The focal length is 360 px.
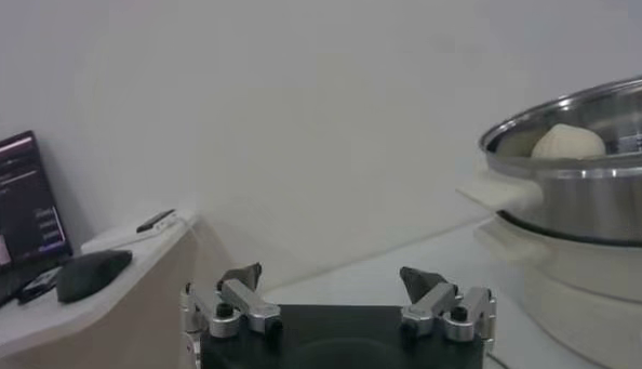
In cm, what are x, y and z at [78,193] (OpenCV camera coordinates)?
(-47.9, 1.7, 69.2)

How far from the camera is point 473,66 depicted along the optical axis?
630mm

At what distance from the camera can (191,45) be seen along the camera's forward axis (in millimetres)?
627

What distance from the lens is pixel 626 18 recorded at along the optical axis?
60.0 centimetres

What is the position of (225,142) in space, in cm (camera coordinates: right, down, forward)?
(-17.9, -7.9, 66.5)

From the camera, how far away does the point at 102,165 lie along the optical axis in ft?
2.224

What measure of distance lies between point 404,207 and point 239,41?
431mm

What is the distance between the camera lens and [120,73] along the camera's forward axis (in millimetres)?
638

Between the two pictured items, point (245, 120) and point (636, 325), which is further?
point (245, 120)

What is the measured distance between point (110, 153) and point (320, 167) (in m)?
0.402

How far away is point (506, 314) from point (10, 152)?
2.868 feet

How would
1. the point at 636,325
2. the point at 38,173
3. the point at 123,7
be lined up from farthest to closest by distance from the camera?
the point at 38,173 > the point at 123,7 > the point at 636,325

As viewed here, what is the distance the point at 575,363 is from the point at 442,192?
366 millimetres

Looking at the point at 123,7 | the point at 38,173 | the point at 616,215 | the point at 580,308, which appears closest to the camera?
the point at 616,215

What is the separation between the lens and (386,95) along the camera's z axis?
2.114 feet

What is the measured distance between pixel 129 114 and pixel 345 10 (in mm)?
436

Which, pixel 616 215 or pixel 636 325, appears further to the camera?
pixel 636 325

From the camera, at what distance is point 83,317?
382mm

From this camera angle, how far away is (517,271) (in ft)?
1.689

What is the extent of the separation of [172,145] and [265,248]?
0.266 meters

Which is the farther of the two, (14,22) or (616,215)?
(14,22)

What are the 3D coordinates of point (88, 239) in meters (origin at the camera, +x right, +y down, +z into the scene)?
(-0.473, 0.112, 0.713)

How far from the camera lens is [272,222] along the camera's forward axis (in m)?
0.700
